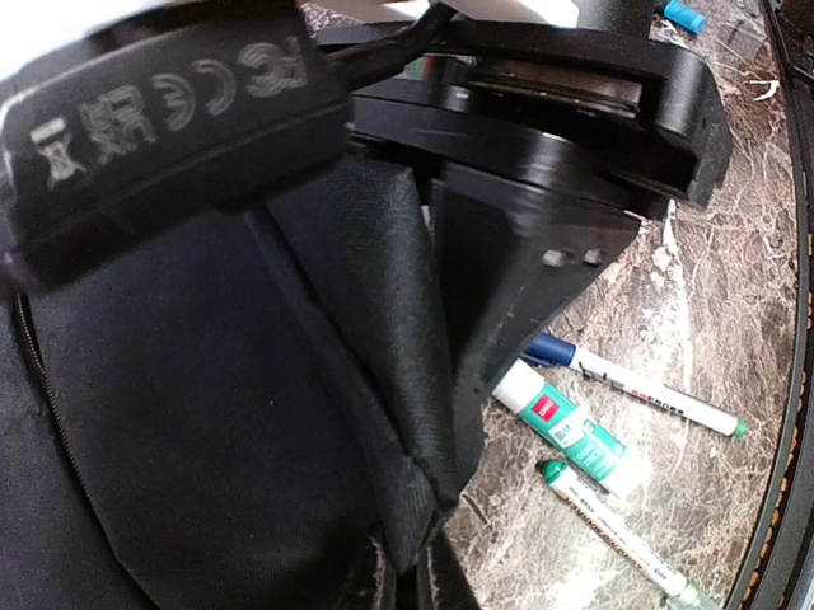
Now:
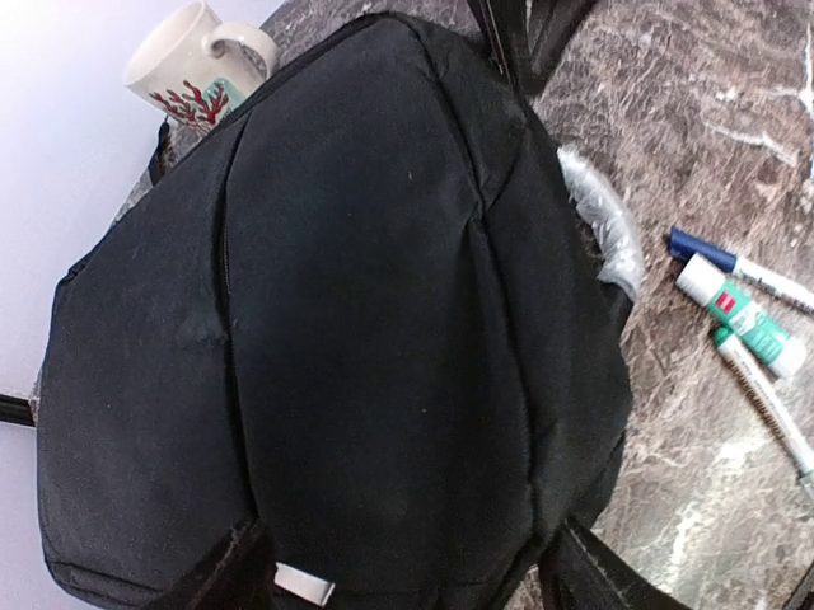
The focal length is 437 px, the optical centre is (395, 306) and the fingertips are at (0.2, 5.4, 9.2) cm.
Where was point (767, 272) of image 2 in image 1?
[613, 367]
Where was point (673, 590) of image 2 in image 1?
out of view
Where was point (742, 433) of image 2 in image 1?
[587, 570]
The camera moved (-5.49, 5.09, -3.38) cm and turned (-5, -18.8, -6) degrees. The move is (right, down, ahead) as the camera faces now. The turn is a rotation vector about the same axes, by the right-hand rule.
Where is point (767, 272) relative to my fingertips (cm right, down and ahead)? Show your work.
Same point in image 1: (613, 367)
Lens distortion: too large to triangulate
Depth by eye ≈ 17.5 cm
Right of the camera ≈ 20.0 cm
Down from the camera ≈ -1.8 cm
Offset = (right, down, depth) - fingertips = (20.0, -1.8, 17.5) - (0.2, 5.4, 9.2) = (19.8, -7.2, 8.3) cm
Between the fingers? no
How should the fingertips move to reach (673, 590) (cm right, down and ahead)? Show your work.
Same point in image 1: out of view, so can't triangulate
Depth by eye ≈ 15.7 cm
Right of the camera ≈ 14.1 cm
Down from the camera ≈ 14.4 cm
Offset = (right, down, depth) - fingertips = (14.1, 14.4, 15.7) - (0.2, 5.4, 9.2) = (13.9, 9.0, 6.5) cm
Between the fingers? no
